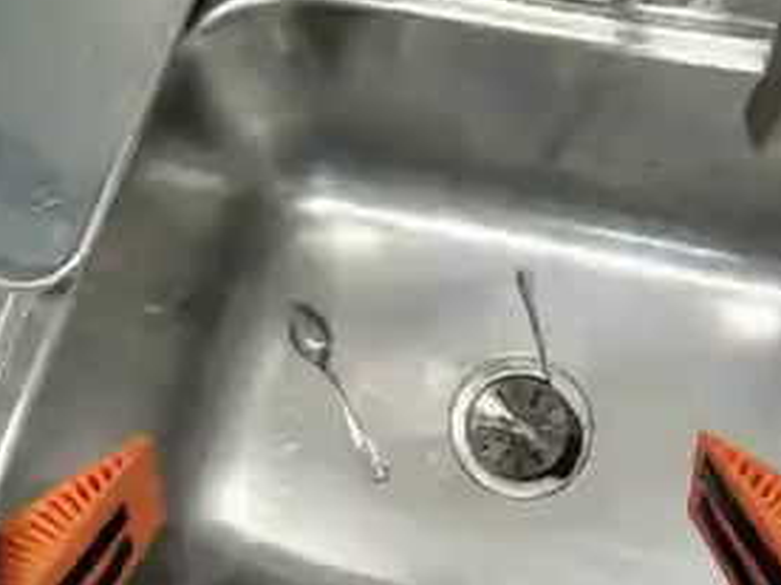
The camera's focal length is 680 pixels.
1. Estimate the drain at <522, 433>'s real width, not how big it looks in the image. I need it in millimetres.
109 mm
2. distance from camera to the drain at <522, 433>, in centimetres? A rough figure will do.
54 cm
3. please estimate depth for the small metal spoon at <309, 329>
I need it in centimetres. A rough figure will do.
56 cm
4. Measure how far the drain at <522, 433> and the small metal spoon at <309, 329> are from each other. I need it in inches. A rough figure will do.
8 in
